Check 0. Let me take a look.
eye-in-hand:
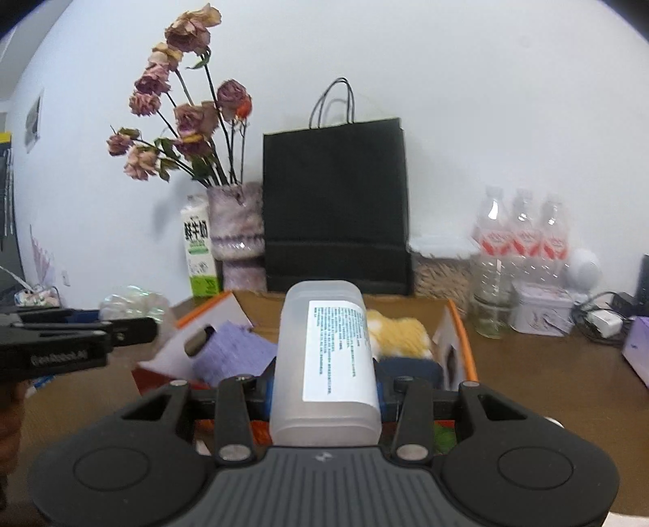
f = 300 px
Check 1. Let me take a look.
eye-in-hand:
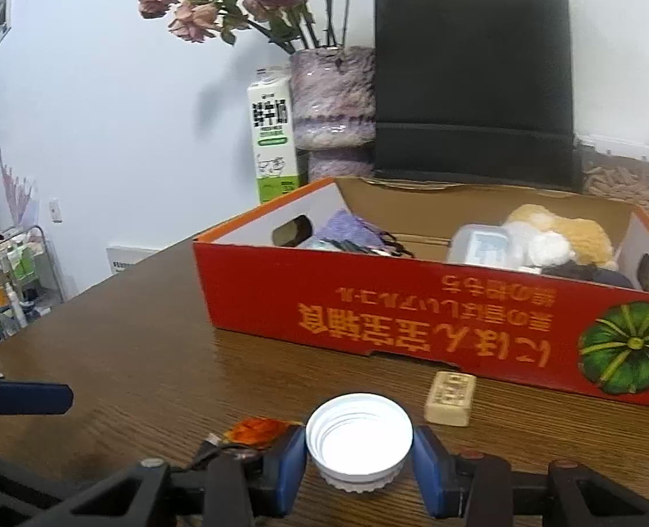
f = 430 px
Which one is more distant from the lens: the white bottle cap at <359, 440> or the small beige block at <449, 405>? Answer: The small beige block
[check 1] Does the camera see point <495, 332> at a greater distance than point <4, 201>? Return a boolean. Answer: False
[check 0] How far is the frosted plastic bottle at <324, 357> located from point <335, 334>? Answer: ~1.3 centimeters
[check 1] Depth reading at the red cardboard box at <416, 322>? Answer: ~24.0 centimeters
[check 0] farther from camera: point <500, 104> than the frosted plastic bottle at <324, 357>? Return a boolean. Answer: True
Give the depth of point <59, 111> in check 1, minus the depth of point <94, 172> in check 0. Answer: 36.3 centimeters
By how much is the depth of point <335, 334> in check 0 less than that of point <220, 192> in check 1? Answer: 80.1 centimeters
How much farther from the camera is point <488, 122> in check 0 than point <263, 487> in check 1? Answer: 34.9 centimeters
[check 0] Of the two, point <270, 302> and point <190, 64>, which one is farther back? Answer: Point <190, 64>
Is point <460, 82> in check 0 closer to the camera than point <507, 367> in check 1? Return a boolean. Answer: False
